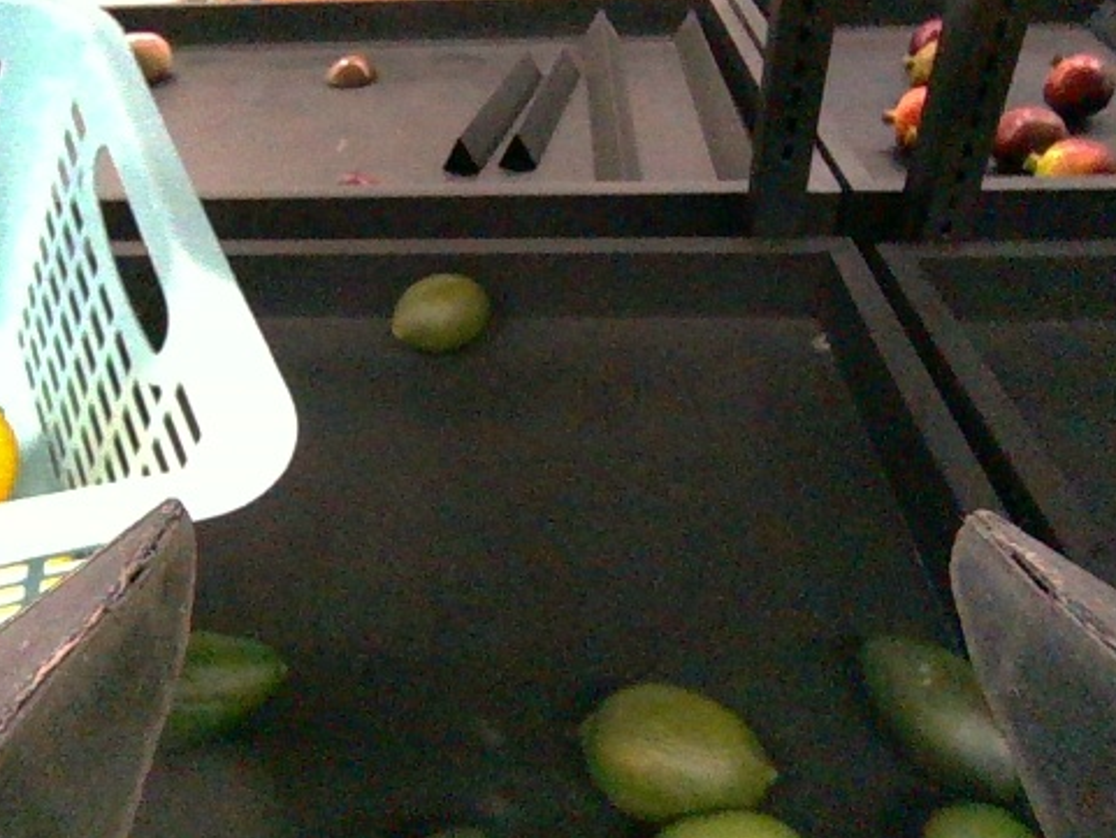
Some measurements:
How wide must the gripper open to fit around the lemon at (669, 750)? (in mm) -> 84 mm
